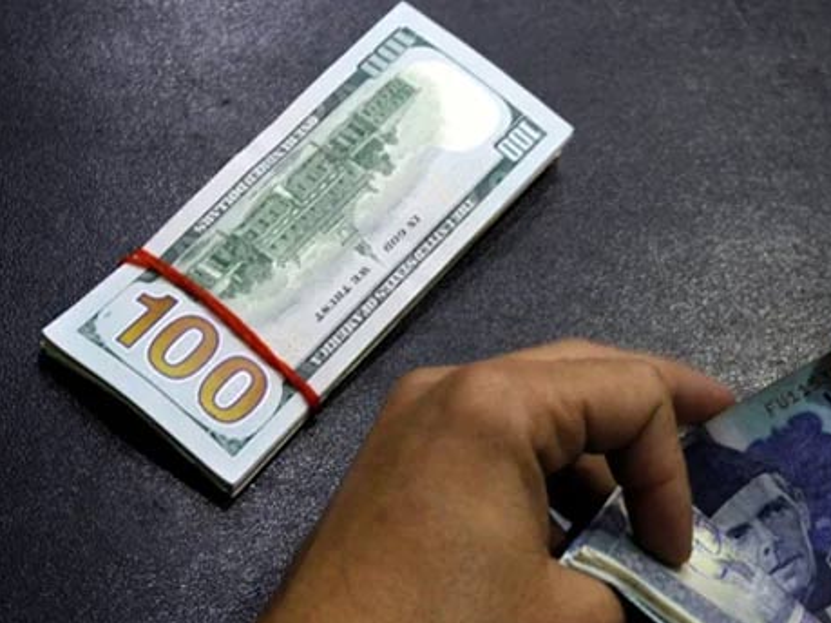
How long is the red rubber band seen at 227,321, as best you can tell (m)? About 0.07 m
